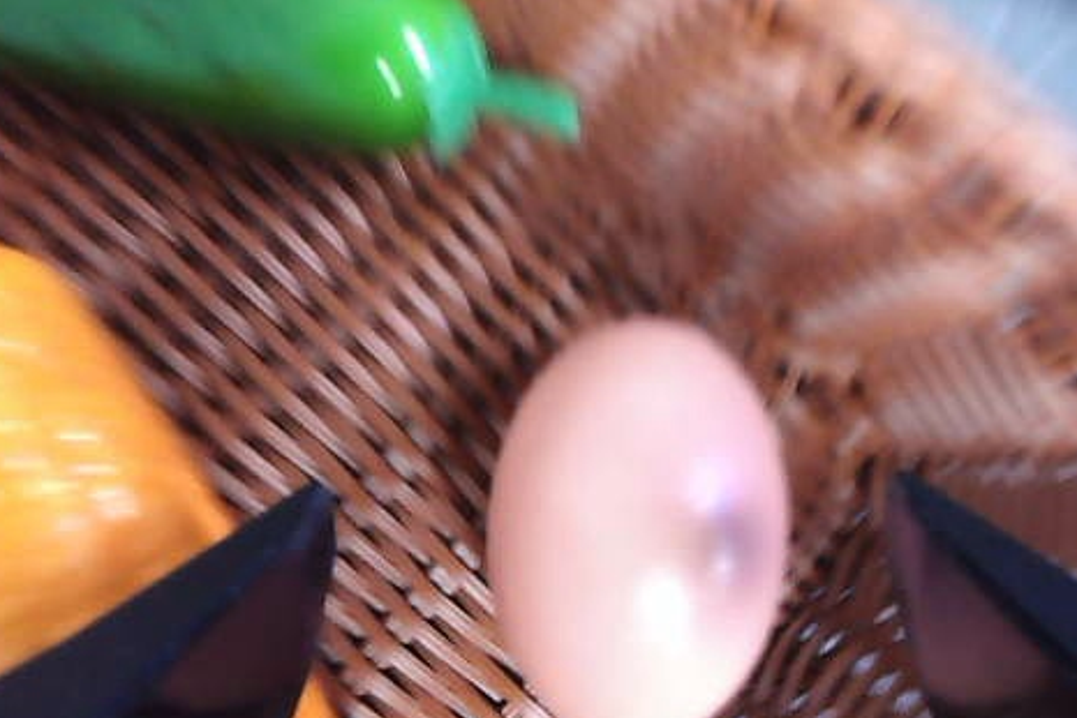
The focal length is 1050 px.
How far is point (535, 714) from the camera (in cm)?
17.6
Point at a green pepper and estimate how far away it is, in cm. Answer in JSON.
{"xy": [264, 35], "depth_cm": 15.0}
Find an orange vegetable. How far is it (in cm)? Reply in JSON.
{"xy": [28, 483], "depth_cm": 12.9}
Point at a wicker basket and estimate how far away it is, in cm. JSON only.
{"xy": [798, 174], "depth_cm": 16.0}
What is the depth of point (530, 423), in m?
0.154
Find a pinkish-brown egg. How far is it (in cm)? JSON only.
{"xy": [639, 520], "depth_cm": 14.5}
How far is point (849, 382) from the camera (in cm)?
18.5
